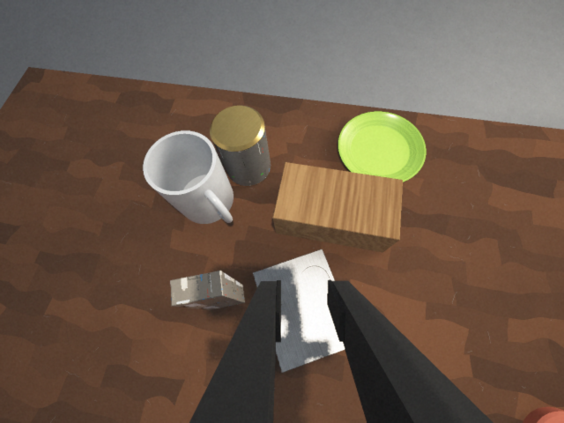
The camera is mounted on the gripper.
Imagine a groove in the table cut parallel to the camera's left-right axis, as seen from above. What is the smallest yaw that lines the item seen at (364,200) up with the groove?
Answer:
11 degrees
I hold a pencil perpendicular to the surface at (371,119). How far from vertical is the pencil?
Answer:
26 degrees
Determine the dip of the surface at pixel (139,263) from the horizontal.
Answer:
0 degrees
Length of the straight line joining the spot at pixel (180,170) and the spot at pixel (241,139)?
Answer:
122 millimeters
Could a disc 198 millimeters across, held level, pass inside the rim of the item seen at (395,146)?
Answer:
no
